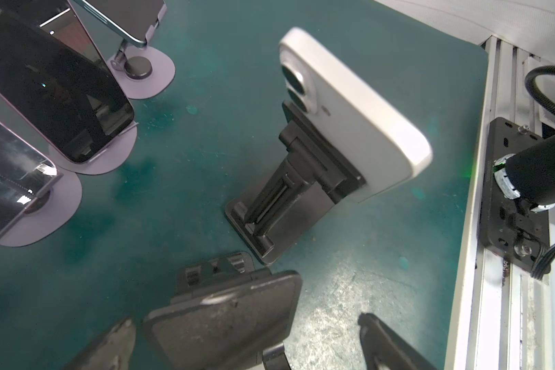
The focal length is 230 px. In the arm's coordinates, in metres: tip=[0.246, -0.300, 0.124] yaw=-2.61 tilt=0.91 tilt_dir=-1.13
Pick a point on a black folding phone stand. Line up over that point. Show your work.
Black folding phone stand: pixel (222, 329)
Going straight down, the gripper lands at: (240, 329)
Offset right in the image ≈ -0.008 m
Offset up in the image ≈ 0.000 m
Image right, in the arm's axes = (cos(yaw), sin(yaw)) = (cos(-2.61), sin(-2.61)) = (-0.862, -0.507)
Image up, in the arm's axes = (-sin(yaw), cos(yaw)) = (0.507, -0.862)
Move = offset right * image right + offset up * image up = -0.008 * (-0.862, -0.507) + 0.000 * (0.507, -0.862) = (0.007, 0.004) m
Target = tip + move = (0.246, -0.300) + (0.007, 0.004) = (0.253, -0.296) m
Distance to move = sqrt(0.007^2 + 0.004^2) = 0.008 m
Lined up before the move (within 0.02 m)? 0.008 < 0.02, so yes
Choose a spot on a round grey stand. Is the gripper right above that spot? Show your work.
Round grey stand: pixel (39, 223)
Going straight down, the gripper lands at: (240, 329)
Offset right in the image ≈ -0.174 m
Offset up in the image ≈ 0.077 m
Image right, in the arm's axes = (cos(yaw), sin(yaw)) = (cos(-2.61), sin(-2.61)) = (-0.862, -0.507)
Image up, in the arm's axes = (-sin(yaw), cos(yaw)) = (0.507, -0.862)
Move = offset right * image right + offset up * image up = -0.174 * (-0.862, -0.507) + 0.077 * (0.507, -0.862) = (0.189, 0.022) m
Target = tip + move = (0.246, -0.300) + (0.189, 0.022) = (0.435, -0.278) m
Distance to move = sqrt(0.189^2 + 0.022^2) = 0.190 m
Lined up (within 0.02 m)? 0.190 >= 0.02, so no
